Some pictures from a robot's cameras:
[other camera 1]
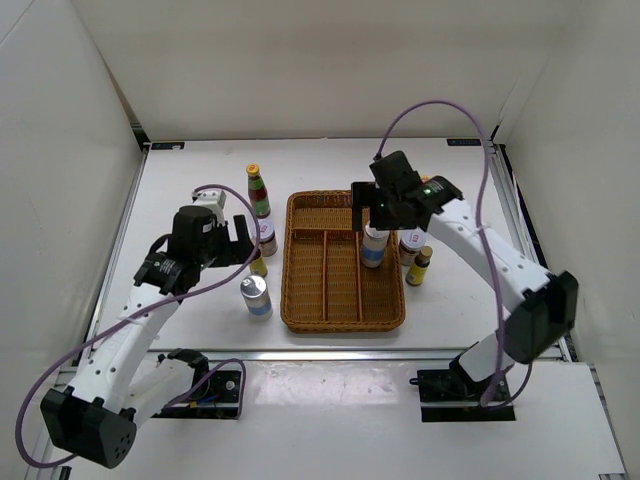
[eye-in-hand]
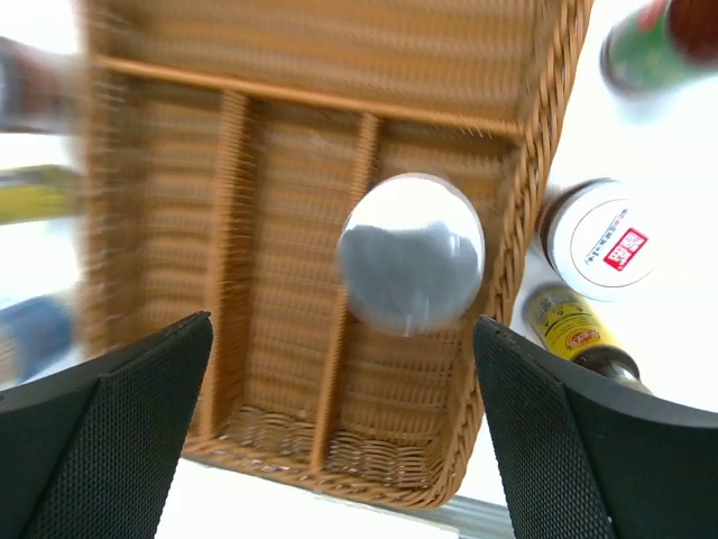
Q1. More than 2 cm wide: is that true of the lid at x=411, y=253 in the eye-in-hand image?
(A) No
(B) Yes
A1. (B) Yes

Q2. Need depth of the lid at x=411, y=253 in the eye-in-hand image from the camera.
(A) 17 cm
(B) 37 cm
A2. (A) 17 cm

